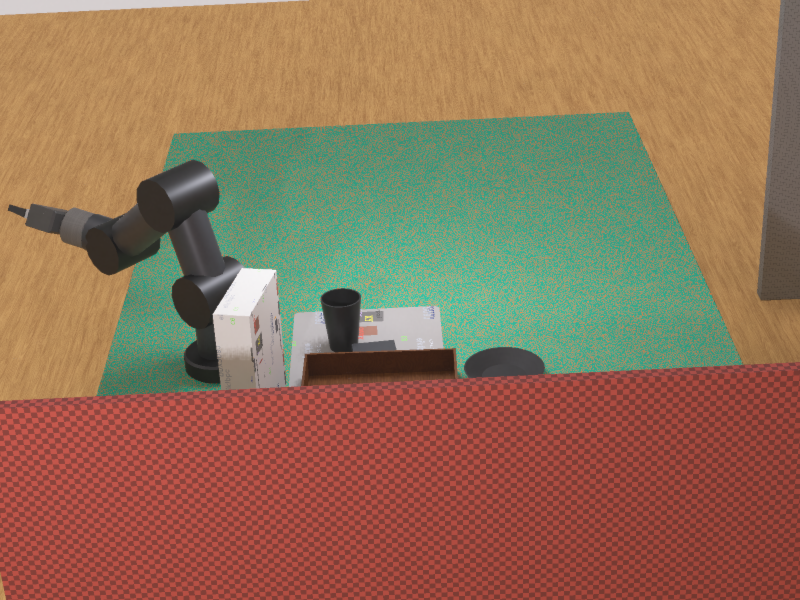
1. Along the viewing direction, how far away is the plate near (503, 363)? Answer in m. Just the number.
2.67
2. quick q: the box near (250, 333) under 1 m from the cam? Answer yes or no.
no
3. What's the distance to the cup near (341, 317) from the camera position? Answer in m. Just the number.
2.69
